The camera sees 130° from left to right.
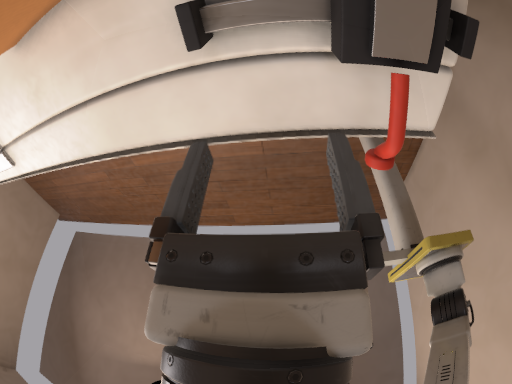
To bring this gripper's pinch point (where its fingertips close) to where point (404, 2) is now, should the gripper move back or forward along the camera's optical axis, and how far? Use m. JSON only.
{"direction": "back", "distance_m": 0.025}

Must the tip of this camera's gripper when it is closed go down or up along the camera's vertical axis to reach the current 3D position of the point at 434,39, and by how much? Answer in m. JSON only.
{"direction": "up", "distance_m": 0.113}

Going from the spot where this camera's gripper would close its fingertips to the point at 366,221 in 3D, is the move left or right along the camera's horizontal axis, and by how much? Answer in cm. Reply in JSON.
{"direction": "right", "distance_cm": 3.5}

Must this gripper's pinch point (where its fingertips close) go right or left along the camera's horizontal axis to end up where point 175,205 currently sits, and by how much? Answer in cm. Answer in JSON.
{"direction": "left", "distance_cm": 4.3}

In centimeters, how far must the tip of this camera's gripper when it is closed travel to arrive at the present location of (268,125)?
19.7

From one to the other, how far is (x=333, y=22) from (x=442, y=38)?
0.108 meters

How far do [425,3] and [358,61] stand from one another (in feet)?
0.285

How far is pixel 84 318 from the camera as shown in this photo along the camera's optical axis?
2134mm

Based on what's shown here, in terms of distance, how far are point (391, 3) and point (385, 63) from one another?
0.197ft

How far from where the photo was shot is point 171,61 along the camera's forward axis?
9.26 inches

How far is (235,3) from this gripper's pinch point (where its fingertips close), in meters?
0.157

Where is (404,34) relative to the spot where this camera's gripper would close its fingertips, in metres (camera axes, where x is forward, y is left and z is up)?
(-0.003, -0.116, 0.104)

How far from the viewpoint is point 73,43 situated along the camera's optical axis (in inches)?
7.53

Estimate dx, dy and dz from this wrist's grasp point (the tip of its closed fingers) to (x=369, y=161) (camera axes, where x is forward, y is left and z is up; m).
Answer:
(0.100, -0.120, 0.008)

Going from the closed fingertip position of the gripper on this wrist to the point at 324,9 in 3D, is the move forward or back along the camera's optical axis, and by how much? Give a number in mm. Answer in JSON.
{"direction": "forward", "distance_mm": 30}

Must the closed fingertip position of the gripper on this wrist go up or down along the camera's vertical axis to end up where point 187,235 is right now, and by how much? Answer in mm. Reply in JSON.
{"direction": "down", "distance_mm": 42}

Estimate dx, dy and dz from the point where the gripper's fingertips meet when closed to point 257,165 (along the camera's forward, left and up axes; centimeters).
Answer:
(152.9, -0.5, 17.0)

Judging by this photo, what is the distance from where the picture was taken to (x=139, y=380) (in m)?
1.654

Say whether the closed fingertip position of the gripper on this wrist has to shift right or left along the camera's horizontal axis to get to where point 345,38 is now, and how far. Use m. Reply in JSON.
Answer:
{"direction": "right", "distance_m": 0.068}

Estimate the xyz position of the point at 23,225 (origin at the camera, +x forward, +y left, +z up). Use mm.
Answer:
(1937, 3297, -475)
